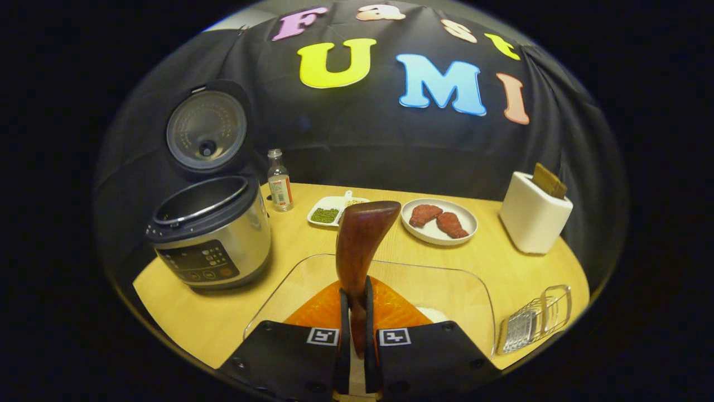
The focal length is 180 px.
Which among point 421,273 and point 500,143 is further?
point 500,143

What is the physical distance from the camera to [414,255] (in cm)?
35.0

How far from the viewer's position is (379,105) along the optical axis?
616 millimetres

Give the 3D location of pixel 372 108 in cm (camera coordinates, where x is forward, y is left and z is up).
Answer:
(62.5, -6.2, 44.2)

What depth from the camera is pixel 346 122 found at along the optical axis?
2.177 ft

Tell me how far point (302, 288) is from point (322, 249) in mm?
121

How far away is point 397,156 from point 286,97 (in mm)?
579

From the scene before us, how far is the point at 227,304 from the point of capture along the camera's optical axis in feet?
0.672

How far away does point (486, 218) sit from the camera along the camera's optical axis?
1.530 feet

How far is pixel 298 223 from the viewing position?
47.1cm

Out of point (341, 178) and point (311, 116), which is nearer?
point (311, 116)

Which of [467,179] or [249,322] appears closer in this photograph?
[249,322]

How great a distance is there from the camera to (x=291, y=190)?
702mm

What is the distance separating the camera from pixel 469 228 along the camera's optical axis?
40.7 cm

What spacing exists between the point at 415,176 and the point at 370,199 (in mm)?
270

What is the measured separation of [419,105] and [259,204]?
702 millimetres

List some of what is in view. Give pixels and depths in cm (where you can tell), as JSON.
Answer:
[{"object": "clear rectangular container", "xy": [446, 290]}, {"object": "small bottle", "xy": [280, 181], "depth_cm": 46.8}, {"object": "white chopstick holder", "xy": [534, 215]}, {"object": "white divided dish", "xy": [333, 211], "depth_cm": 51.0}, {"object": "rice cooker", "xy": [209, 237], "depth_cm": 17.0}, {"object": "white plate", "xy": [439, 221], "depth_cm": 43.8}]

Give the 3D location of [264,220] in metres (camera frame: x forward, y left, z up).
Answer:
(0.290, 0.167, -0.032)
